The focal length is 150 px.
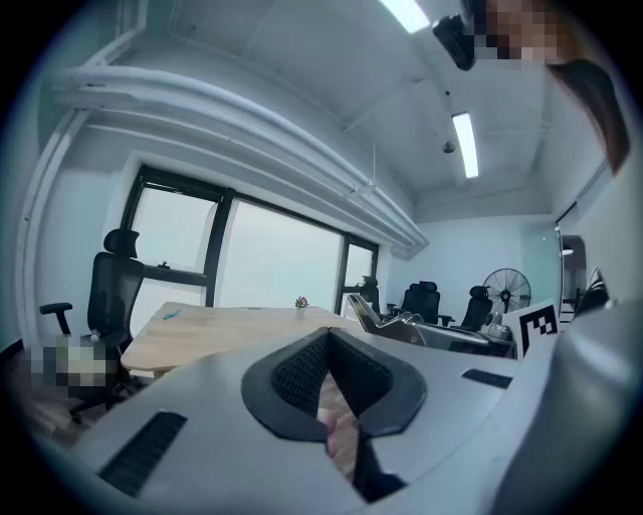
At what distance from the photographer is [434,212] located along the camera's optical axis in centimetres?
286.3

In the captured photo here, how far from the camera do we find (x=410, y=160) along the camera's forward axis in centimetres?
227.2

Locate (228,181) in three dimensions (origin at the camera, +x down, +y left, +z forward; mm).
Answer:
(-653, 827, 1131)

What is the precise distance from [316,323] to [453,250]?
303.1 cm

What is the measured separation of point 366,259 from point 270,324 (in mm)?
2122

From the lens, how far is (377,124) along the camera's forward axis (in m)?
1.717

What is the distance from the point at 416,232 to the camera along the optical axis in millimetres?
2417

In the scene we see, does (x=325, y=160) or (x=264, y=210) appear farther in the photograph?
(x=264, y=210)

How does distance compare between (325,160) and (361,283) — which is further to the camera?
(361,283)

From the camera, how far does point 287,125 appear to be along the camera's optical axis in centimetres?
78.6

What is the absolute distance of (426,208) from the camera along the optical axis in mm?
3022

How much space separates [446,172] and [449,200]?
672 millimetres

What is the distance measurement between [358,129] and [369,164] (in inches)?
22.58

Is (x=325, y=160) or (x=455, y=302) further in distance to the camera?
(x=455, y=302)

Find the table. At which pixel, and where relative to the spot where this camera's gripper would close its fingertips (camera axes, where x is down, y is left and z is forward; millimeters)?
(217, 328), offset (342, 578, 570)

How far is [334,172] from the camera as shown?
4.229 ft

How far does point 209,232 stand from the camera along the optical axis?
1.210 meters

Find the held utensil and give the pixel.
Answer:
[373,321]

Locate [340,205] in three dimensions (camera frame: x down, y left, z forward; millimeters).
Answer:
(-622, -217, 1823)
